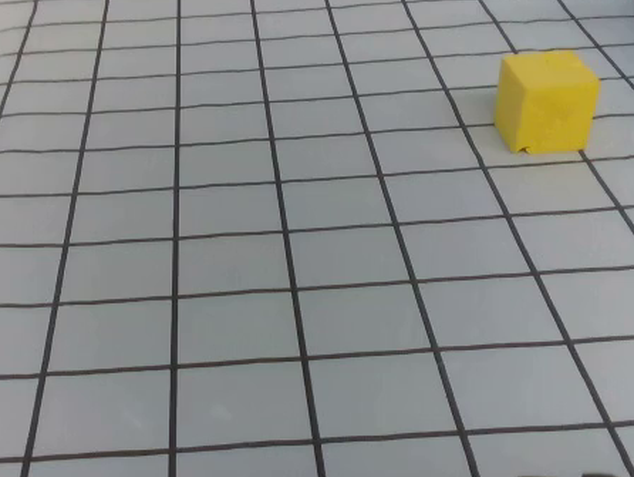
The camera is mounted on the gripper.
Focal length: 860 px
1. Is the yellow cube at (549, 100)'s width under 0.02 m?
nope
